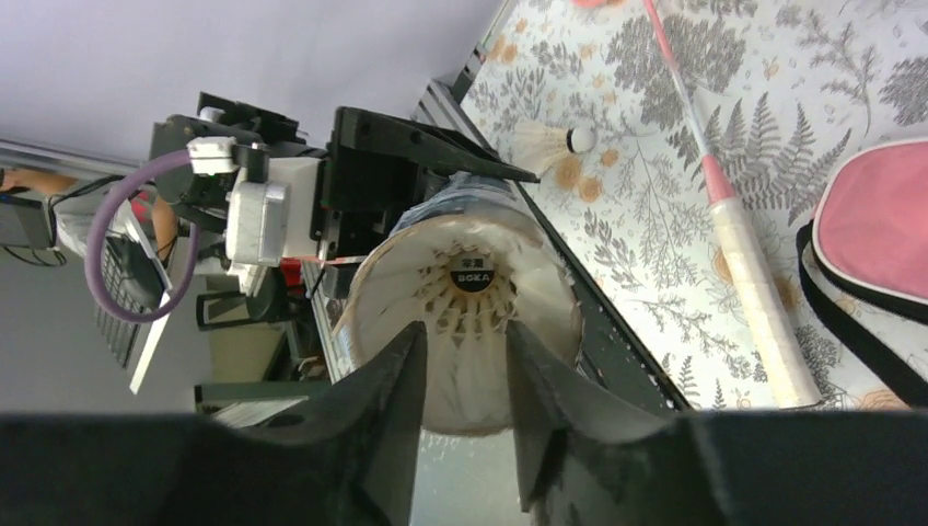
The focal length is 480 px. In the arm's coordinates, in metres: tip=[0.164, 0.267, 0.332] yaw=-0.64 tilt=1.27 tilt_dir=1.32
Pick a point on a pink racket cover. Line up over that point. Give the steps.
Pink racket cover: pixel (871, 216)
Going straight down, the gripper lands at: (798, 347)
Error right in the picture ≈ 0.054 m
Error up in the picture ≈ 0.084 m
Picture right, in the arm's axes = (cos(yaw), sin(yaw)) = (cos(-0.64), sin(-0.64)) = (0.802, -0.597)
Picture up, in the arm's axes = (-sin(yaw), cos(yaw)) = (0.597, 0.802)
Move = error right × picture right + error up × picture up = 0.054 × (0.802, -0.597) + 0.084 × (0.597, 0.802) = (0.093, 0.035) m
Target = tip + move = (0.164, 0.267) + (0.093, 0.035) = (0.257, 0.302) m
Length of the move = √(0.093² + 0.035²) = 0.099 m
Already lined up (within 0.02 m)? 0.099 ≥ 0.02, so no
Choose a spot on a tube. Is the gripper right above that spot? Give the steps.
Tube: pixel (172, 159)
Going straight down, the gripper lands at: (798, 347)
Error right in the picture ≈ -0.164 m
Error up in the picture ≈ 0.096 m
Picture right, in the arm's axes = (cos(yaw), sin(yaw)) = (cos(-0.64), sin(-0.64)) = (0.802, -0.597)
Picture up, in the arm's axes = (-sin(yaw), cos(yaw)) = (0.597, 0.802)
Move = error right × picture right + error up × picture up = -0.164 × (0.802, -0.597) + 0.096 × (0.597, 0.802) = (-0.074, 0.175) m
Target = tip + move = (0.164, 0.267) + (-0.074, 0.175) = (0.090, 0.442) m
Length of the move = √((-0.074)² + 0.175²) = 0.190 m
Lined up (within 0.02 m)? 0.190 ≥ 0.02, so no
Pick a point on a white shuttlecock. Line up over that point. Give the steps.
White shuttlecock: pixel (546, 145)
Going straight down, the gripper lands at: (798, 347)
Error right in the picture ≈ -0.208 m
Error up in the picture ≈ 0.229 m
Picture right, in the arm's axes = (cos(yaw), sin(yaw)) = (cos(-0.64), sin(-0.64)) = (0.802, -0.597)
Picture up, in the arm's axes = (-sin(yaw), cos(yaw)) = (0.597, 0.802)
Move = error right × picture right + error up × picture up = -0.208 × (0.802, -0.597) + 0.229 × (0.597, 0.802) = (-0.030, 0.308) m
Target = tip + move = (0.164, 0.267) + (-0.030, 0.308) = (0.134, 0.575) m
Length of the move = √((-0.030)² + 0.308²) = 0.309 m
Already lined up (within 0.02 m)? 0.309 ≥ 0.02, so no
